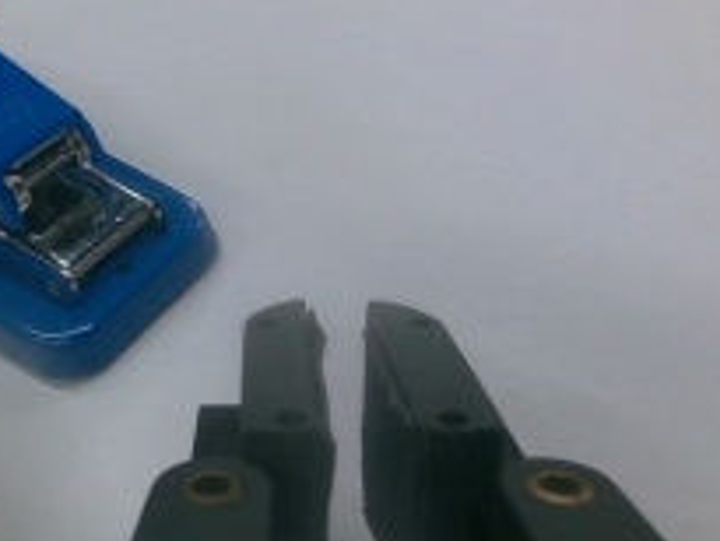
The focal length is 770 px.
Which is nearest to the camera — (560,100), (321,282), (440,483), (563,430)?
(440,483)

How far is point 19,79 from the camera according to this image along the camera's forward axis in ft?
0.473

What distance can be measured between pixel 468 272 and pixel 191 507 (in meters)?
0.112

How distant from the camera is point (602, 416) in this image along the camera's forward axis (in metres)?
0.142

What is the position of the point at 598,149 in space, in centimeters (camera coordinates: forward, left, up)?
(19.3, -5.6, 2.9)

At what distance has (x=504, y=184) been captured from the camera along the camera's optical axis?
185 mm

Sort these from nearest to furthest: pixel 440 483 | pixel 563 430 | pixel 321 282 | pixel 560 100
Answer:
pixel 440 483 < pixel 563 430 < pixel 321 282 < pixel 560 100

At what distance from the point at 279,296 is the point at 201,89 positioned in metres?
0.080

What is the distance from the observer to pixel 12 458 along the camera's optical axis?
0.433 ft

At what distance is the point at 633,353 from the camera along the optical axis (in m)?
0.151

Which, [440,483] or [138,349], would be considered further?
[138,349]

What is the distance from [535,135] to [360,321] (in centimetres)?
7.4

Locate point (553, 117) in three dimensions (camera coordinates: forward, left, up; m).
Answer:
(0.202, -0.048, 0.038)

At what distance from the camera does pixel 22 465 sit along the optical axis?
131 millimetres

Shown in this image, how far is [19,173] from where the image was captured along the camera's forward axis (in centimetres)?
13.6

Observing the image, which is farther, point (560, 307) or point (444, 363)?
point (560, 307)

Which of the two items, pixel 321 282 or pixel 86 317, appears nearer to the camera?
pixel 86 317

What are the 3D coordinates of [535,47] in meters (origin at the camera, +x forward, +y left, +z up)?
(0.223, -0.048, 0.062)

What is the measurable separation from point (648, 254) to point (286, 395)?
0.379 feet

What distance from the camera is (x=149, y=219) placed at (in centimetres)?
15.4

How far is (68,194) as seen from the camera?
14.9cm

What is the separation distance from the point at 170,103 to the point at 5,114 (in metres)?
0.071

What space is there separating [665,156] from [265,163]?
0.095 metres
